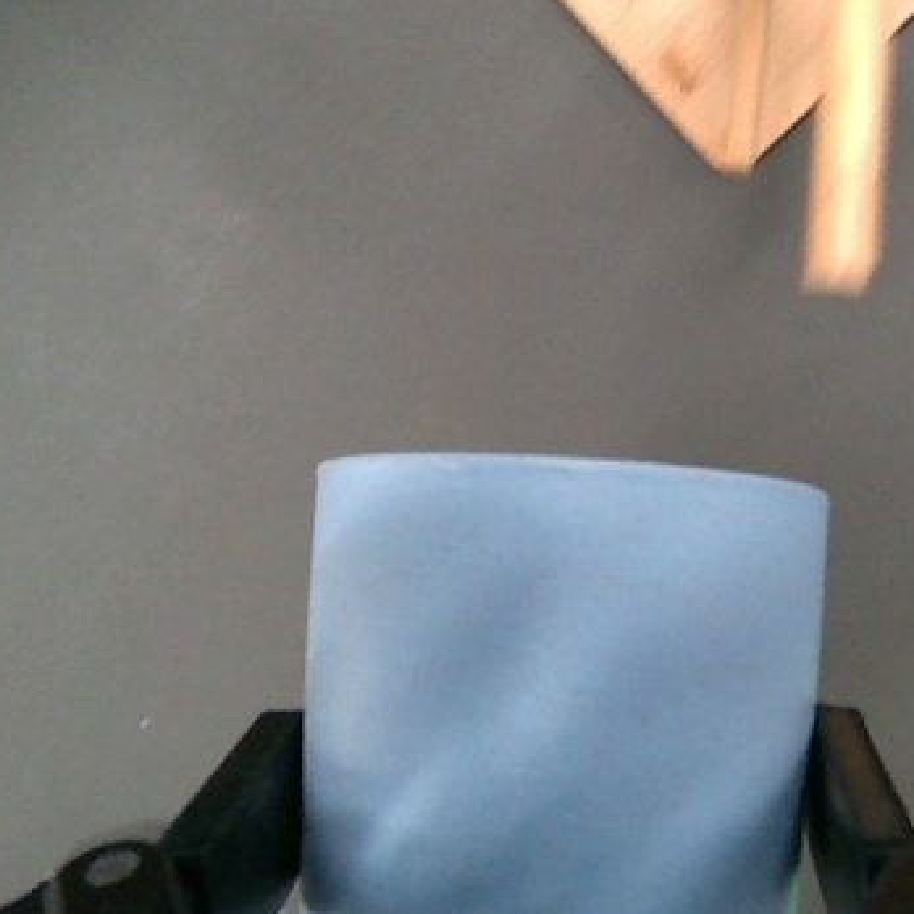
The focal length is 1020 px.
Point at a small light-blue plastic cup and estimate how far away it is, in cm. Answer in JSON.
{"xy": [565, 647], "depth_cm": 11.8}
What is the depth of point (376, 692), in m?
0.126
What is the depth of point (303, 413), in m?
0.525
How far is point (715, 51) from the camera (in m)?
0.453
